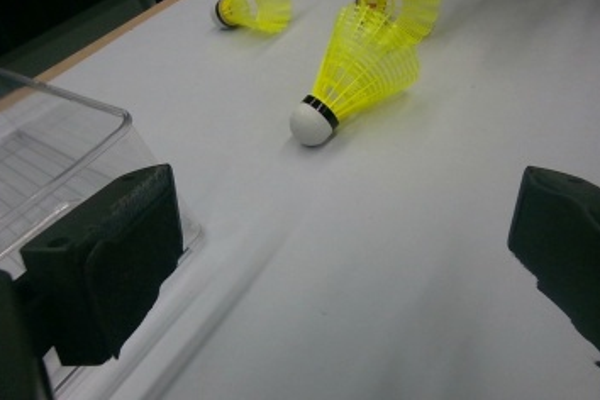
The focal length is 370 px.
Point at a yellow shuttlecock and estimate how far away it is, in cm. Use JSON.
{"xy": [258, 12], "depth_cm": 37.3}
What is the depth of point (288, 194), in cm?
21.0
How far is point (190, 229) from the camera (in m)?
0.199
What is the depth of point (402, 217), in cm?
18.3
